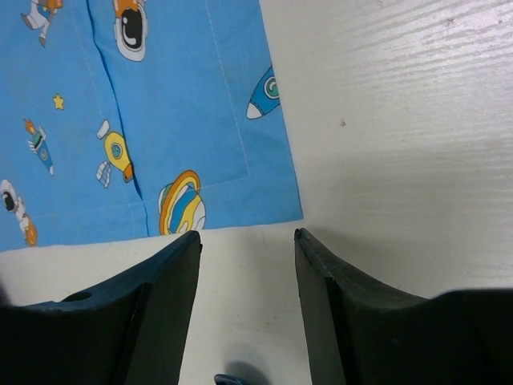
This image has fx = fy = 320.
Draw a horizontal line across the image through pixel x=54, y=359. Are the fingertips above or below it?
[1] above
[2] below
1
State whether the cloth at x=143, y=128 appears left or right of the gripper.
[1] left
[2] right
1
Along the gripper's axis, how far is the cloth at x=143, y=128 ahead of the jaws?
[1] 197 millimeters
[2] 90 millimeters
2
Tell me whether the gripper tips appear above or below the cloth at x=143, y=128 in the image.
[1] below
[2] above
1
